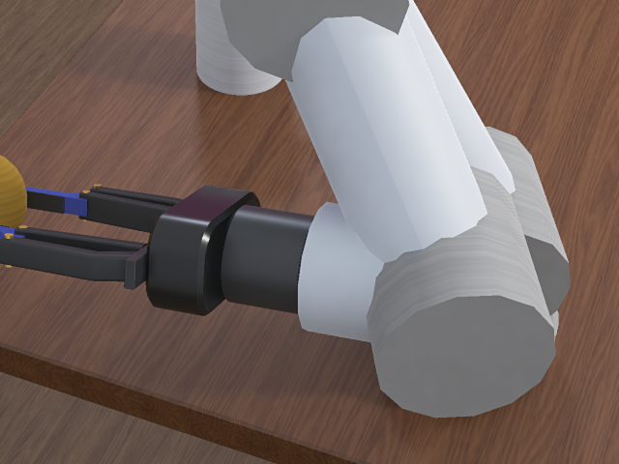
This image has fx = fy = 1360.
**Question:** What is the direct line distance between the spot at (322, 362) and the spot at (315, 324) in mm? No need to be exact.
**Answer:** 178 millimeters

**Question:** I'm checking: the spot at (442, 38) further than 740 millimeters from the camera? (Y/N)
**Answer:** Y

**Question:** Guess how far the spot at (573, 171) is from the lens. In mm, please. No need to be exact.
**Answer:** 1017 millimeters

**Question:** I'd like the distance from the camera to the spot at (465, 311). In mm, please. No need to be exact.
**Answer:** 636 millimeters

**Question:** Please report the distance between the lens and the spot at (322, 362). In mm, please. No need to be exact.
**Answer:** 867 millimeters

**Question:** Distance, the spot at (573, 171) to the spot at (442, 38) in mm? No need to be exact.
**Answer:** 190 millimeters

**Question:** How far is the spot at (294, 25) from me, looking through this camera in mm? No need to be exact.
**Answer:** 646 millimeters

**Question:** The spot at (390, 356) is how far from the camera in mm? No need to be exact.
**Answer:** 652 millimeters

